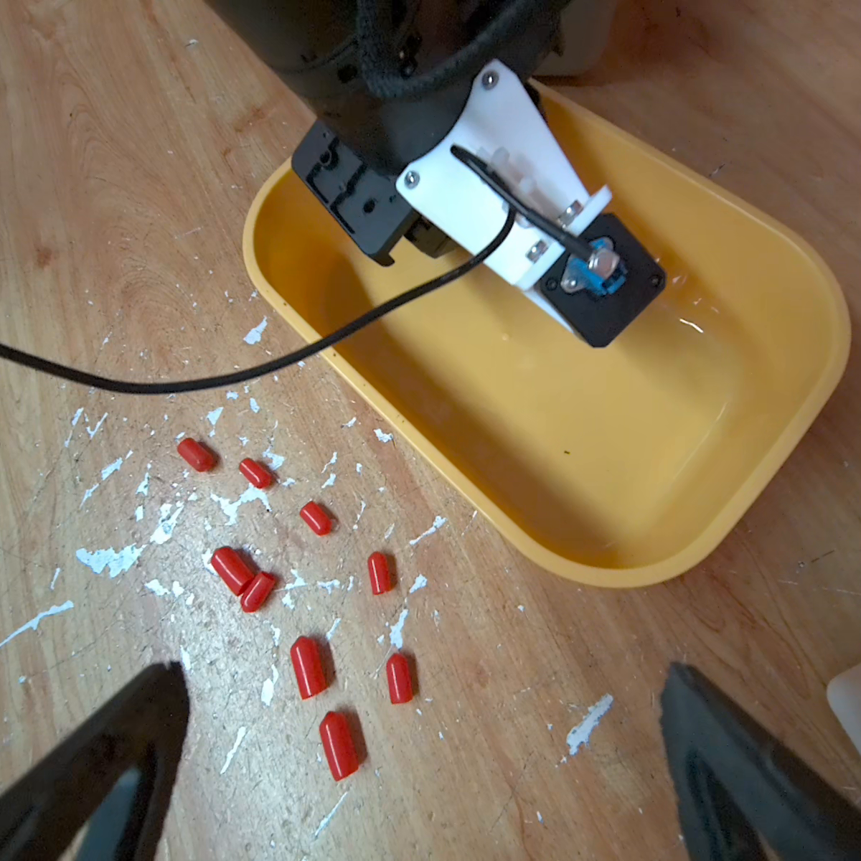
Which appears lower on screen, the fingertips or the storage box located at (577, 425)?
In the frame, the fingertips appear lower than the storage box located at (577, 425).
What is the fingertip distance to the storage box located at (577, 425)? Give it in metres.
It's 0.18 metres.
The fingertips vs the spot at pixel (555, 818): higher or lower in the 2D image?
In the 2D image, the fingertips appear higher than the spot at pixel (555, 818).
